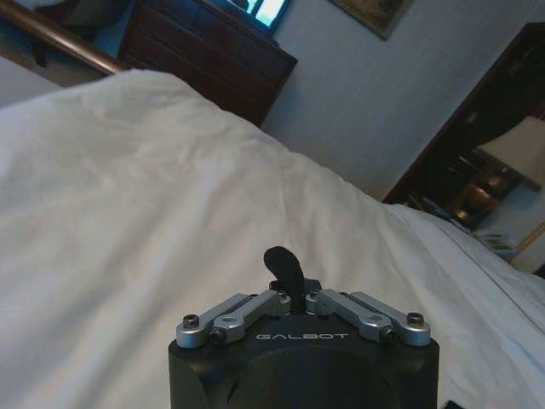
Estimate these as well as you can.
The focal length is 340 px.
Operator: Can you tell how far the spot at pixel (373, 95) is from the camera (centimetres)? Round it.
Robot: 306 cm, roughly.
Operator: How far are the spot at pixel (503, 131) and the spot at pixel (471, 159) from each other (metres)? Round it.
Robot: 0.34 m
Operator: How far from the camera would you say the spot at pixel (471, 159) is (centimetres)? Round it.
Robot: I'd estimate 307 cm.
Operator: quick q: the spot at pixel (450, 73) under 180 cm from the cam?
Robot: no
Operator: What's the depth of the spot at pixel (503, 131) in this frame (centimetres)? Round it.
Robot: It's about 295 cm away.
